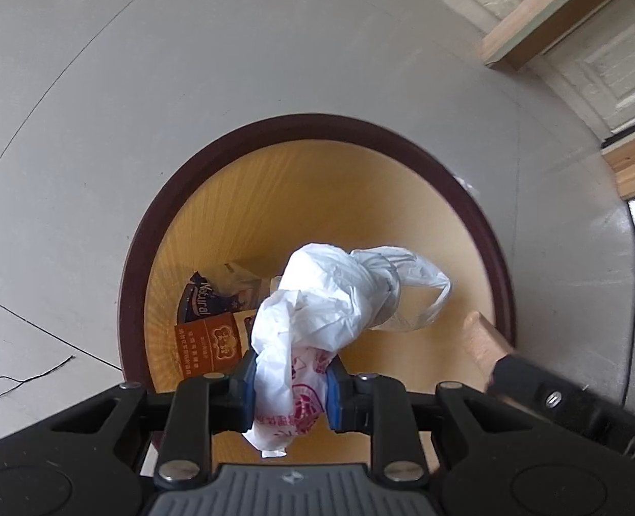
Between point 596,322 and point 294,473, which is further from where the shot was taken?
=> point 596,322
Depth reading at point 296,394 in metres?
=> 0.124
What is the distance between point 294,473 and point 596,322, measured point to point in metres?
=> 0.920
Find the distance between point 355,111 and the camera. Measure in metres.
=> 0.571
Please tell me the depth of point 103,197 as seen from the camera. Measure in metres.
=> 0.408
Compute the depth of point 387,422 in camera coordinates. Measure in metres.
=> 0.080
